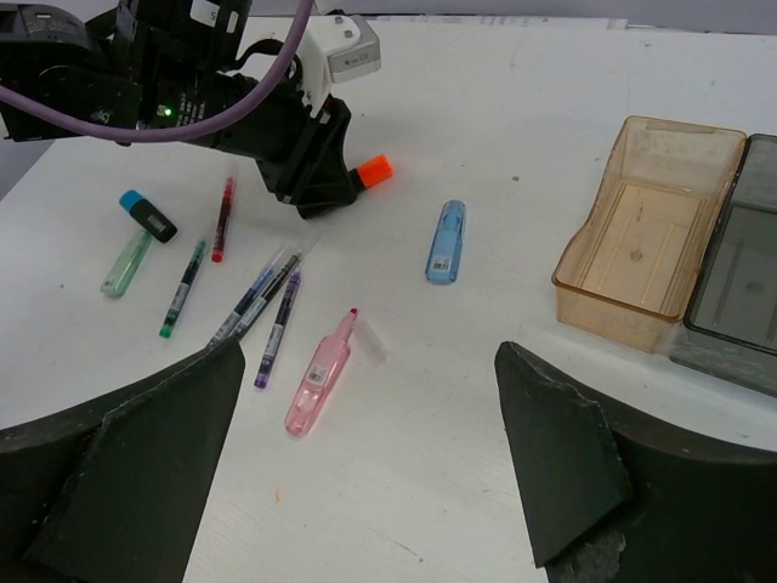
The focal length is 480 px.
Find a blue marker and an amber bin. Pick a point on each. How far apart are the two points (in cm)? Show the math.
Blue marker: pixel (446, 242), depth ~ 41.8 cm
Amber bin: pixel (650, 231), depth ~ 38.1 cm
Gap across the image ~ 16.1 cm
Depth gap = 41.8 - 38.1 = 3.7 cm
Straight-line distance = sqrt(gap across the image**2 + depth gap**2) = sqrt(16.1**2 + 3.7**2) = 16.5 cm
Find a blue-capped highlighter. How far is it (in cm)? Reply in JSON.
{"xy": [147, 215], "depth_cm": 55.3}
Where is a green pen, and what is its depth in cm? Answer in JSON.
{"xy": [183, 287], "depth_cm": 49.2}
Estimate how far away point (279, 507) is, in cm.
36.2
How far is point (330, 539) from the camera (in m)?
0.34
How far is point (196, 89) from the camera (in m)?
0.32
